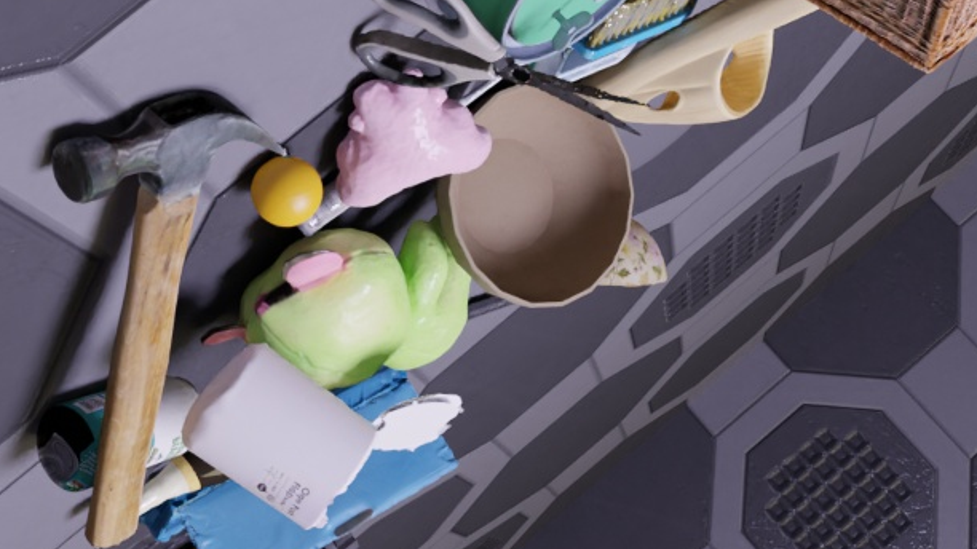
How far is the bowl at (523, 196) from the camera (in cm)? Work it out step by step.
Edges: (530, 86), (530, 307)
True size across the line of sight ≈ 15.1 cm
Size in pixels = 307 - 86 = 221 px
Focal length ≈ 1460 px
Distance from the camera = focal length * true size / size in pixels = 1460 * 15.1 / 221 = 99.8 cm
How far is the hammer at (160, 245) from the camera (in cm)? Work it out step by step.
Edges: (249, 119), (88, 541)
True size across the line of sight ≈ 24.8 cm
Size in pixels = sqrt((249 - 88)^2 + (541 - 119)^2) = 452 px
Distance from the camera = focal length * true size / size in pixels = 1460 * 24.8 / 452 = 80.1 cm
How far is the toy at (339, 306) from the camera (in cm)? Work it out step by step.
Edges: (207, 343), (467, 273)
True size across the line of sight ≈ 18.0 cm
Size in pixels = sqrt((467 - 207)^2 + (343 - 273)^2) = 269 px
Distance from the camera = focal length * true size / size in pixels = 1460 * 18.0 / 269 = 97.7 cm
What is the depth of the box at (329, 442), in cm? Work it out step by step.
Edges: (184, 437), (461, 407)
True size across the line of sight ≈ 17.3 cm
Size in pixels = sqrt((461 - 184)^2 + (437 - 407)^2) = 279 px
Distance from the camera = focal length * true size / size in pixels = 1460 * 17.3 / 279 = 90.5 cm
